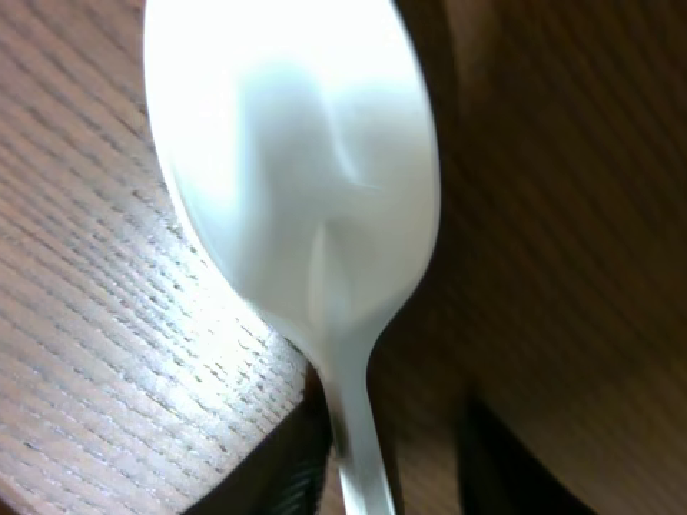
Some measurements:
1. So how far away from us is the point at 285,149 in this picture? [cm] A rough figure will do. Return JSON.
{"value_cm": 7}
2. Tell me the distance from the viewpoint to the point at 203,73. [cm] A rough figure will do. Return JSON.
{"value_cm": 7}
3. What depth would a depth sensor at the camera report for the point at 43,186? [cm] A rough figure will do. Return JSON.
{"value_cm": 8}
4. Please identify which of the point at 119,316 and the point at 395,169 is nearest the camera. Return JSON.
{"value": "point at 395,169"}
5. What distance separates the point at 477,331 from the camera? [cm] A rough figure will do. Return JSON.
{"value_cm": 9}
